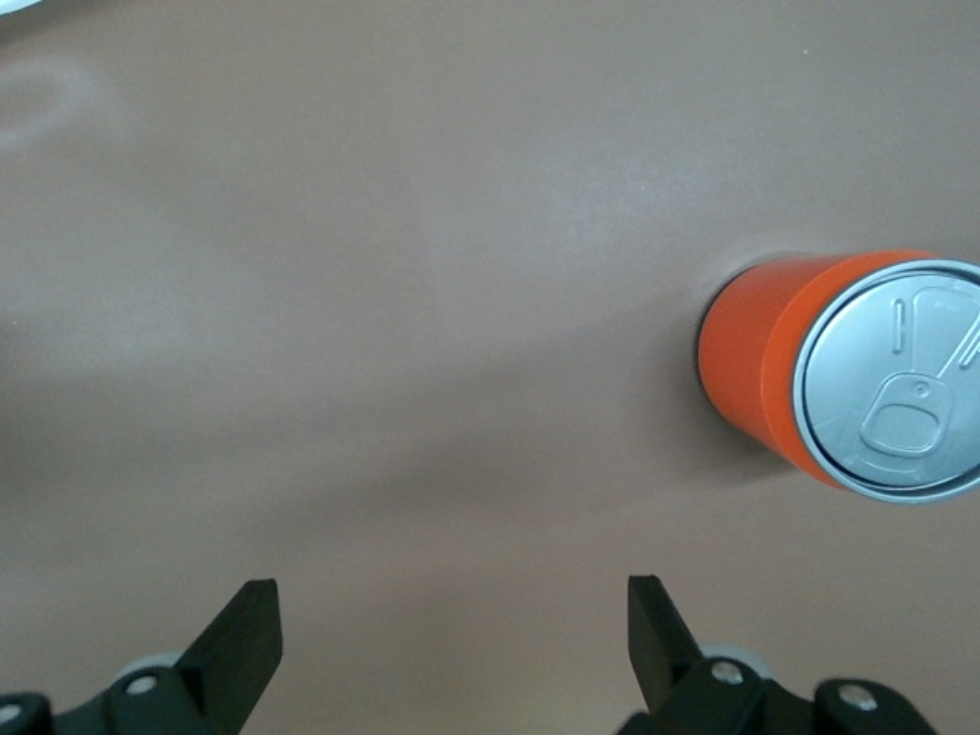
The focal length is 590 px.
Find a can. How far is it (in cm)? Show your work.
Location: (842, 359)
Edges: (839, 256), (839, 486)
Apparent span = 486 − 256 = 230 px
Actual span ≈ 16.2 cm
Distance = focal length × actual span ÷ apparent span = 590 × 16.2 ÷ 230 = 41.6 cm
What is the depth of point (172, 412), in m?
0.641
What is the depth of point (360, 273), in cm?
60.1
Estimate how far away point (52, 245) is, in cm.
62.0
